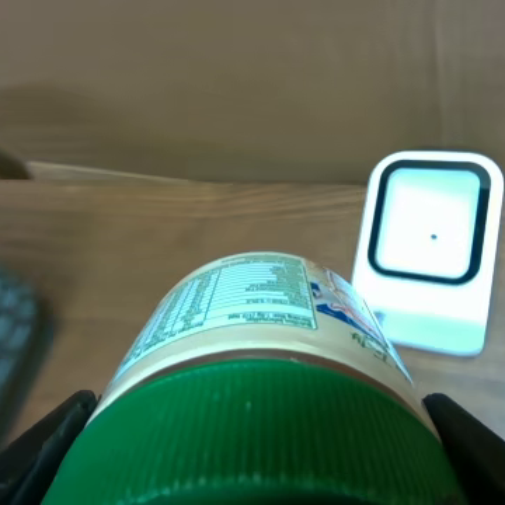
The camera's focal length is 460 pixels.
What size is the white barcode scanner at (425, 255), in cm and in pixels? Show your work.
True size ≈ 14.0 cm
Endpoints: (414, 346), (438, 150)
Apparent size = √((438 - 414)² + (346 - 150)²) = 197 px
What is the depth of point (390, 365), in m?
0.084
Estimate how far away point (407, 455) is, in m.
0.064
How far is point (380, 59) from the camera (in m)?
0.302
